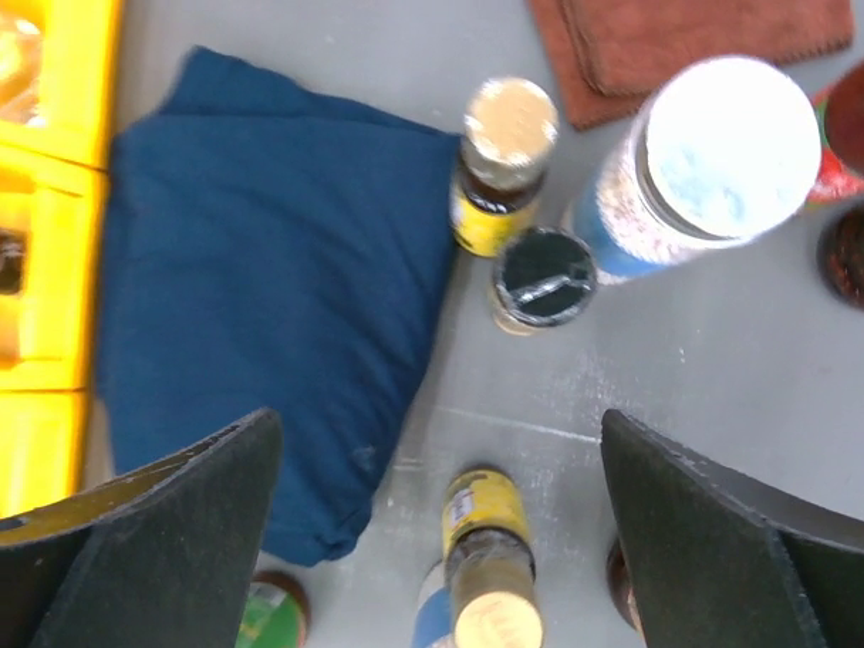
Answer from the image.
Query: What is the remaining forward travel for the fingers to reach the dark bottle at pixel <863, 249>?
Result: Projected onto the approach axis, the distance from the fingertips to the dark bottle at pixel <863, 249> comes to 140 mm.
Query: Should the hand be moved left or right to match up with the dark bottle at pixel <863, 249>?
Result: From the hand's current position, the dark bottle at pixel <863, 249> is to the right.
